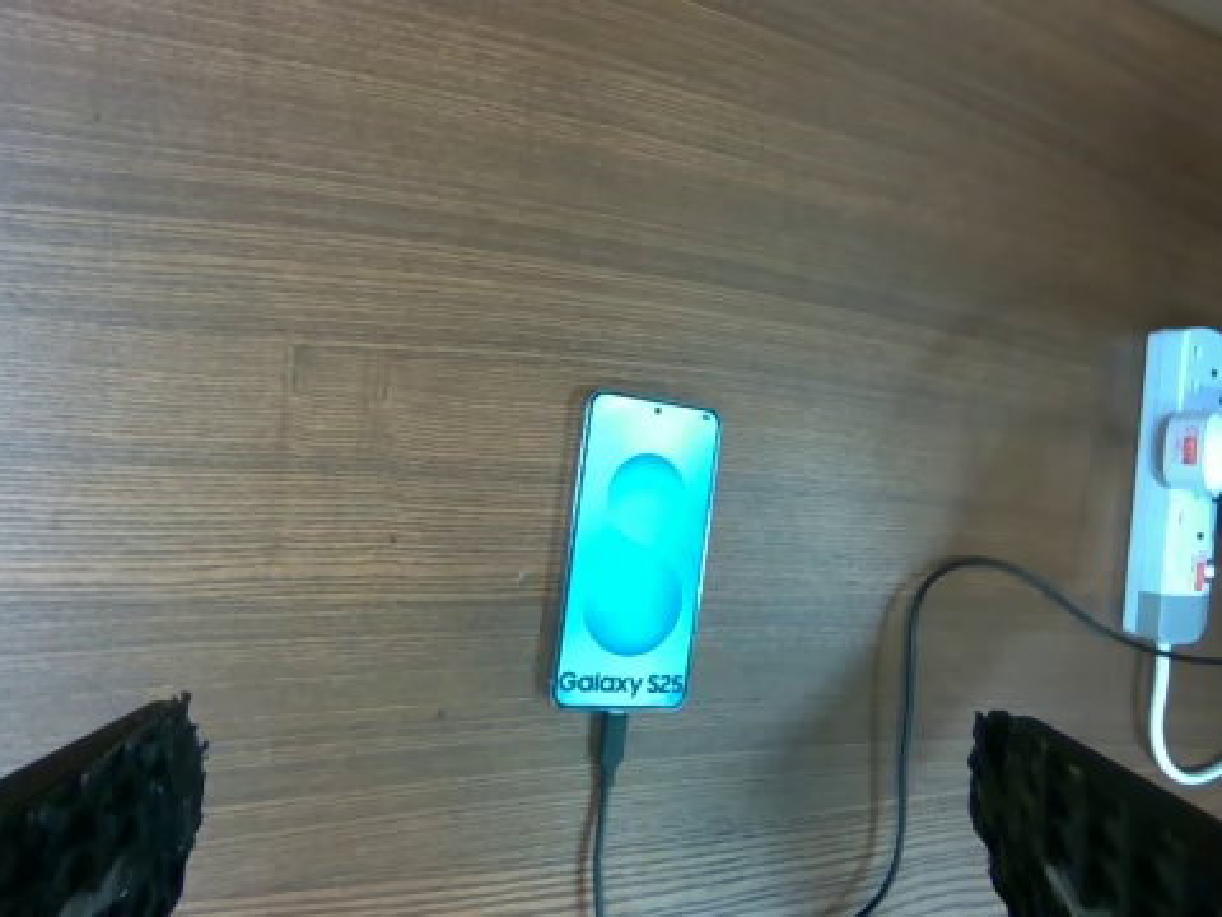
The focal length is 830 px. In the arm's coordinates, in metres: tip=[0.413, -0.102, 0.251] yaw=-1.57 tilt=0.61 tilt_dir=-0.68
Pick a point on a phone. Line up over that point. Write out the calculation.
Phone: pixel (647, 449)
Spot straight below the gripper: (340, 542)
Offset right in the image ≈ 0.137 m
Offset up in the image ≈ 0.040 m
Image right, in the arm's axes = (cos(yaw), sin(yaw)) = (cos(-1.57), sin(-1.57)) = (0.001, -1.000)
Image up, in the arm's axes = (-sin(yaw), cos(yaw)) = (1.000, 0.001)
Move = offset right × image right + offset up × image up = 0.137 × (0.001, -1.000) + 0.040 × (1.000, 0.001) = (0.040, -0.137) m
New position = tip + move = (0.413, -0.102) + (0.040, -0.137) = (0.453, -0.239) m
Distance to move = √(0.040² + (-0.137)²) = 0.143 m
Lined up to begin with (within 0.02 m)? 0.143 ≥ 0.02, so no
